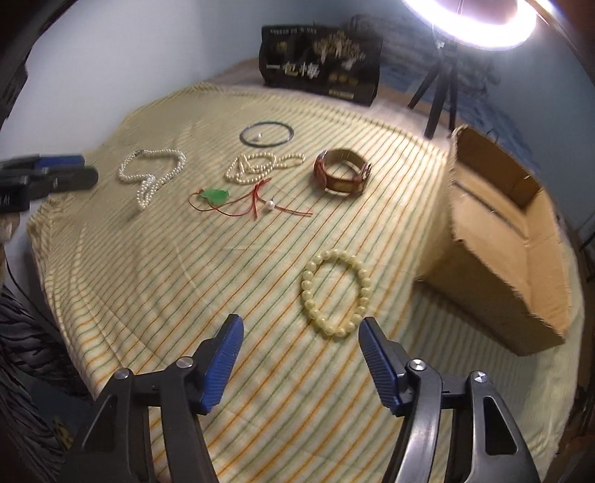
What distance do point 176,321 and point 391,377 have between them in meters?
0.152

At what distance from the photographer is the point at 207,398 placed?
6.1cm

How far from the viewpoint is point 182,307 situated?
0.158 metres

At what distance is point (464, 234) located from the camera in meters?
0.192

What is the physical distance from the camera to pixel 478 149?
23.3 cm

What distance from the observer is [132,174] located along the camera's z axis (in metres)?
0.235

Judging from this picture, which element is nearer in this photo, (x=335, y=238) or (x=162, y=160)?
(x=335, y=238)

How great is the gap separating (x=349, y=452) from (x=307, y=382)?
0.062 m

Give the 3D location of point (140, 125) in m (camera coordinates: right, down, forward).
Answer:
(-0.309, -0.259, 0.306)

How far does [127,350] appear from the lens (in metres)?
0.135

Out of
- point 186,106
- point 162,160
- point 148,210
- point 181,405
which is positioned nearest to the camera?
point 181,405

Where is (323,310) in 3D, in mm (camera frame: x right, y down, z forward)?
(17, 38, 162)

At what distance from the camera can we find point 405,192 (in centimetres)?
22.3

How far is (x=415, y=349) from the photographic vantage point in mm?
145

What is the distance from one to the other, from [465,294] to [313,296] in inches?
4.52

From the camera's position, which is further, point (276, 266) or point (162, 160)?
point (162, 160)

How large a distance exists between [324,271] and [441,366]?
123 mm
